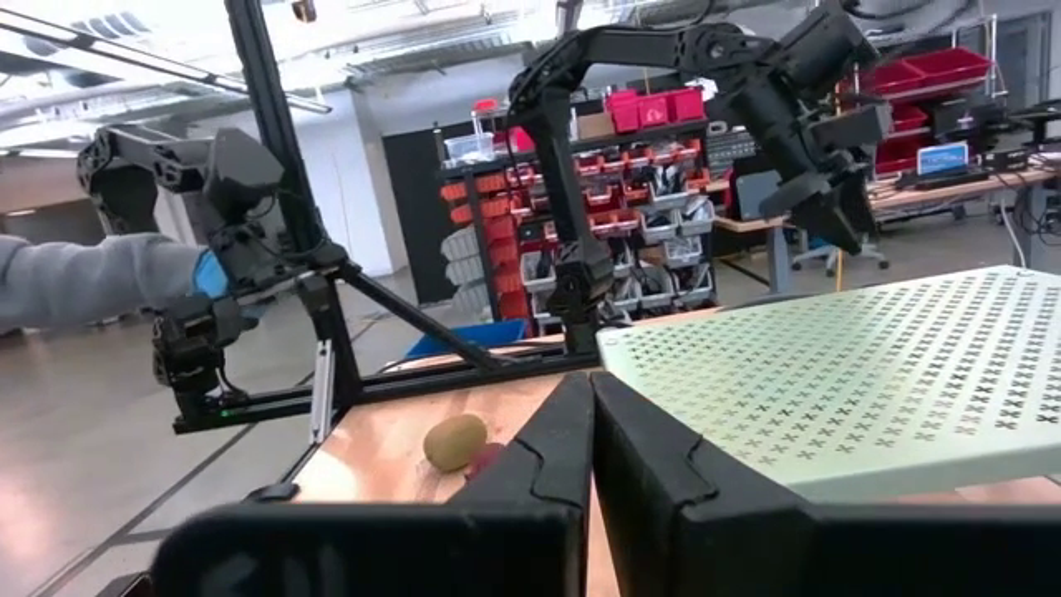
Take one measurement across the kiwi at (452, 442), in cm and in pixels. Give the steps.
Physical span ≈ 6.6 cm
Edges: (432, 463), (477, 418)
Span in pixels = √((477 − 432)² + (463 − 418)²) = 64 px
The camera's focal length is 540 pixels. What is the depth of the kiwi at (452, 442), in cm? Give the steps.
Distance = focal length × physical span ÷ span in pixels = 540 × 6.6 ÷ 64 = 55.7 cm
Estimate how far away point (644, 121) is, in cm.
227.0
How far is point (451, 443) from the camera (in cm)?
55.5
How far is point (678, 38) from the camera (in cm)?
58.9
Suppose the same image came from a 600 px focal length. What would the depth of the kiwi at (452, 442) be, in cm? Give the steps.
Distance = focal length × physical span ÷ span in pixels = 600 × 6.6 ÷ 64 = 61.9 cm
